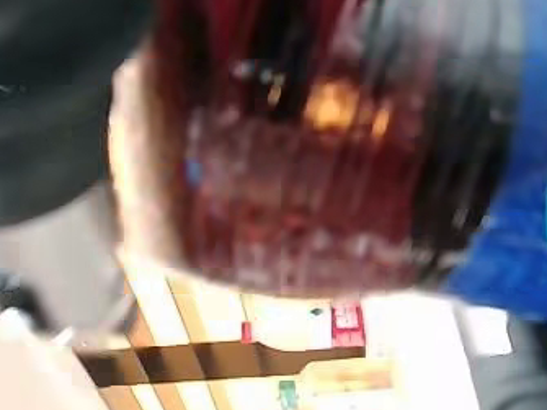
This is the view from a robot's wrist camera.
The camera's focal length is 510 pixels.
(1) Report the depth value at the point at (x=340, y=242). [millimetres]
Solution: 101 millimetres
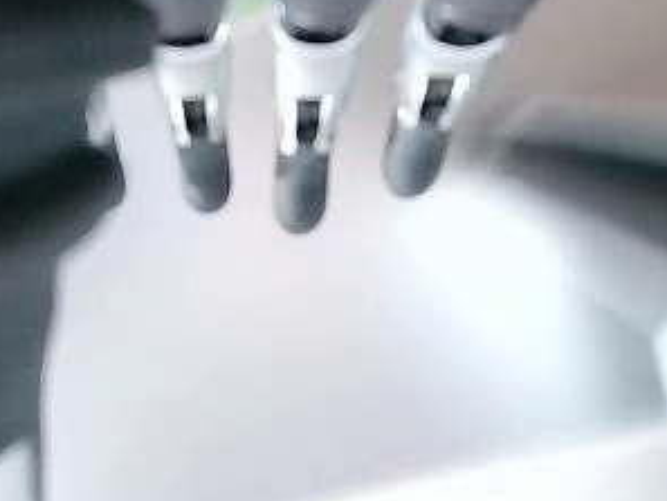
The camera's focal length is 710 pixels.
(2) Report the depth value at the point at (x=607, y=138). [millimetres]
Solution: 210 millimetres
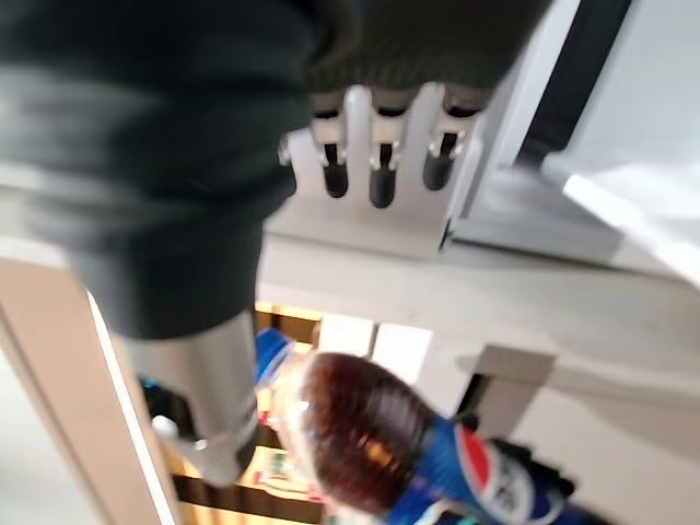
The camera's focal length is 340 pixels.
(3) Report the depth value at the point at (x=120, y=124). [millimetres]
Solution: 43 millimetres
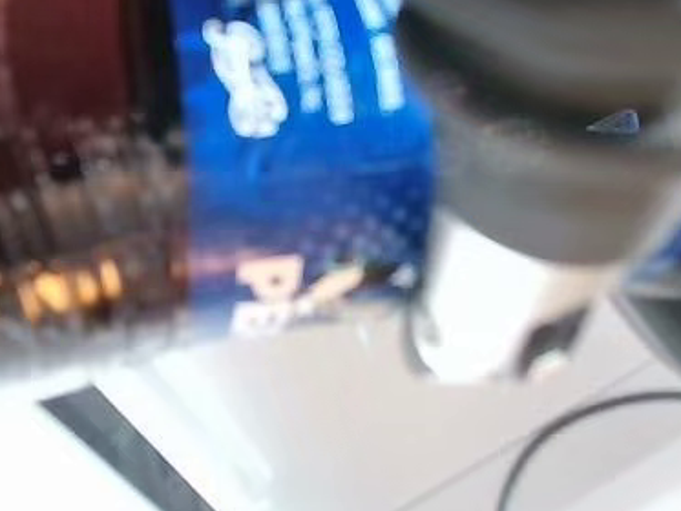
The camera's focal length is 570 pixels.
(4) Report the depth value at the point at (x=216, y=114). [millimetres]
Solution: 71 millimetres
